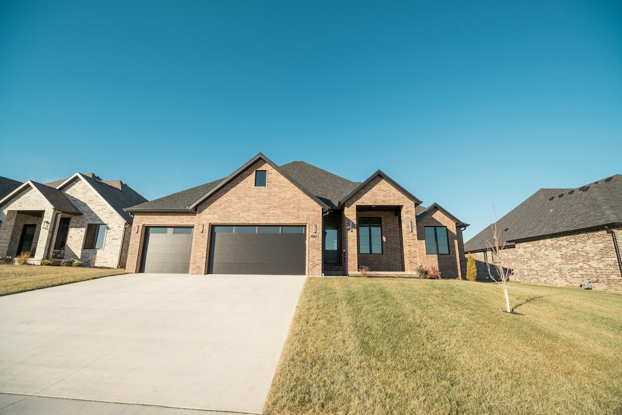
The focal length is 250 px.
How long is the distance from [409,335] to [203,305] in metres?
5.90

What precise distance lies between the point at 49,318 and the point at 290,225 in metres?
9.83

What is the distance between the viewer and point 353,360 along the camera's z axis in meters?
4.63

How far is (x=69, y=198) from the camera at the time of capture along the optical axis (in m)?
20.2

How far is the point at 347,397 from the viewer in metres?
3.61

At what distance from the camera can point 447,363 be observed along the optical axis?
4.67 m

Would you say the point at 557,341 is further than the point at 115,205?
No

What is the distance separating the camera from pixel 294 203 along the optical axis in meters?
14.5

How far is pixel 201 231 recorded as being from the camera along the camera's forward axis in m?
14.4

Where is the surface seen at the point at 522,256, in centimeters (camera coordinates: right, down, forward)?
(1592, 365, 1881)

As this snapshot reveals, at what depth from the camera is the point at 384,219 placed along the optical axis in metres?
17.1

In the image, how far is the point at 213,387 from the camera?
377 cm

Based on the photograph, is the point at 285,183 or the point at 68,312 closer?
the point at 68,312

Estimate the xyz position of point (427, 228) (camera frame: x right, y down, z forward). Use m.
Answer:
(8.47, 1.50, 18.22)

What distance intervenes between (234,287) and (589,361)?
1012 centimetres

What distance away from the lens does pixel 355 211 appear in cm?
1525

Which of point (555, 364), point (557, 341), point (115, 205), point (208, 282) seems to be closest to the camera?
point (555, 364)

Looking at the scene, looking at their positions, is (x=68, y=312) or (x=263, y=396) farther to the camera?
(x=68, y=312)

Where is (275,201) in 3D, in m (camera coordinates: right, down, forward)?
(-2.06, -0.35, 14.49)

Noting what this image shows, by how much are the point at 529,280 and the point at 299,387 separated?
831 inches

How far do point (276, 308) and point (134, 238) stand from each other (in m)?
12.2

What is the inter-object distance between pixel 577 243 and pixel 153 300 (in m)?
21.9

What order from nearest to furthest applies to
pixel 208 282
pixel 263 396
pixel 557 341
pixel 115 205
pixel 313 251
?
pixel 263 396 < pixel 557 341 < pixel 208 282 < pixel 313 251 < pixel 115 205
